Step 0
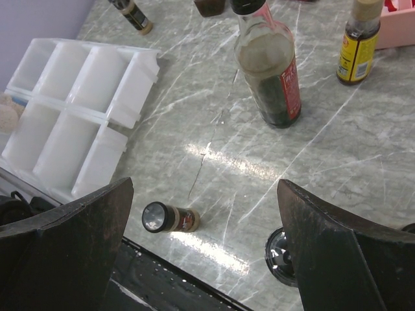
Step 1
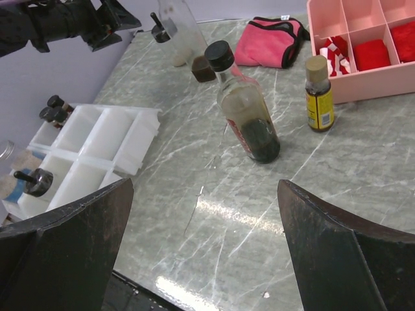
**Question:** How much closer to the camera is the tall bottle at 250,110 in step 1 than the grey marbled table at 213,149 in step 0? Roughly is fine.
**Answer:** 96 millimetres

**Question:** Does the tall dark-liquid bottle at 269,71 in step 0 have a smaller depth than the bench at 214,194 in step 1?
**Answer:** Yes

